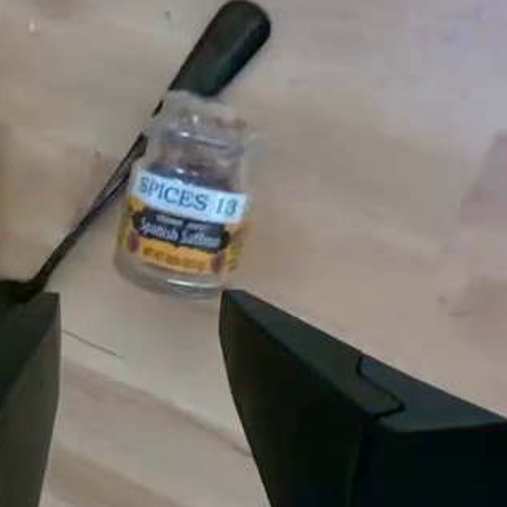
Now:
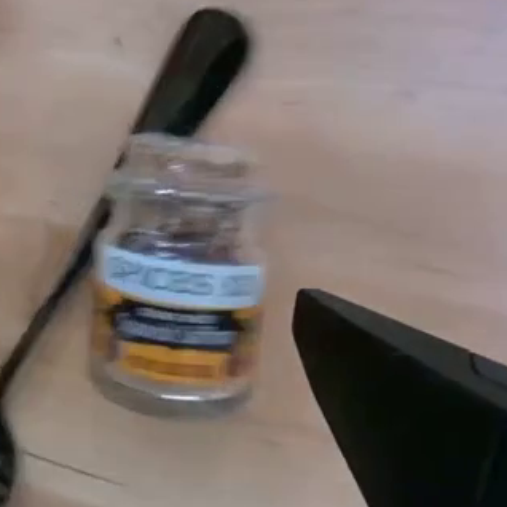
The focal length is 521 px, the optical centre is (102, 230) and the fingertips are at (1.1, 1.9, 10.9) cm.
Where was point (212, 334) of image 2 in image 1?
[206, 238]
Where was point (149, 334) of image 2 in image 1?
[160, 233]
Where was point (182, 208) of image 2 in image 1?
[197, 147]
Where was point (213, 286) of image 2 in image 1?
[210, 204]
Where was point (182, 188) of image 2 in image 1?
[198, 134]
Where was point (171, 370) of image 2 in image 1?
[173, 262]
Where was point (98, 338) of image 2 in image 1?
[124, 234]
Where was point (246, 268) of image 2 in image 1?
[236, 195]
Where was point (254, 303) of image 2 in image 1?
[238, 220]
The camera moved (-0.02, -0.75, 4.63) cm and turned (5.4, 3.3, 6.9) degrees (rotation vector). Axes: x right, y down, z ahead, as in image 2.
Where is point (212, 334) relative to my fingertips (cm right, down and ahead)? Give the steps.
Match in image 1: (206, 238)
Lens distortion: small
Without the rotation = (206, 238) rotated by (-5.4, -3.3, -6.9) degrees = (179, 276)
Disparity in y = 276 - 334 = -58 px
Pixels from centre = 276 - 230 = 46 px
Depth = (focal length * move down - pixels from centre * move ahead) / disparity = (521 * (-0.75) - 46 * 4.63) / (-58) = (-390.75 - 212.98) / (-58) = -603.73 / (-58) = 10.4 cm
Right of the camera = (x - centre x) * depth / focal length = (212 - 102) * 10.4 / 521 = 2.2 cm
Down from the camera = (y - centre y) * depth / focal length = (334 - 230) * 10.4 / 521 = 2.1 cm
From the fingertips = (right, down, depth) - fingertips = (2.2, 2.1, 10.4) - (1.1, 1.9, 10.9) = (1.1, 0.2, -0.5) cm
Would the fingertips close on that exact spot? yes
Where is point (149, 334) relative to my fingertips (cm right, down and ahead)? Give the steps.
Match in image 1: (160, 233)
Lens distortion: small
Without the rotation = (160, 233) rotated by (-5.4, -3.3, -6.9) degrees = (133, 277)
Disparity in y = 277 - 334 = -57 px
Pixels from centre = 277 - 230 = 47 px
Depth = (focal length * move down - pixels from centre * move ahead) / disparity = (521 * (-0.75) - 47 * 4.63) / (-57) = (-390.75 - 217.61) / (-57) = -608.36 / (-57) = 10.7 cm
Right of the camera = (x - centre x) * depth / focal length = (149 - 102) * 10.7 / 521 = 1.0 cm
Down from the camera = (y - centre y) * depth / focal length = (334 - 230) * 10.7 / 521 = 2.1 cm
From the fingertips = (right, down, depth) - fingertips = (1.0, 2.1, 10.7) - (1.1, 1.9, 10.9) = (-0.1, 0.2, -0.2) cm
Would the fingertips close on that exact spot? yes
